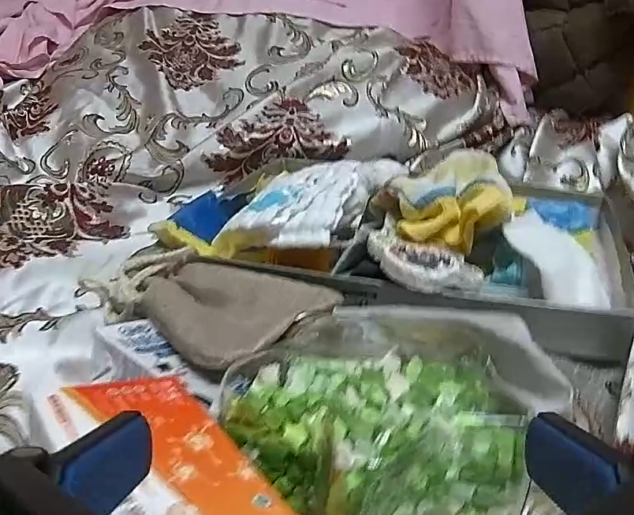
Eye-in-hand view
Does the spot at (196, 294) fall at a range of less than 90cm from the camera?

Yes

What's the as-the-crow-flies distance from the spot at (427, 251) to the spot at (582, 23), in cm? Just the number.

62.9

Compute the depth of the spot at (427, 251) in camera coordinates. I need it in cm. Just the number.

37.9

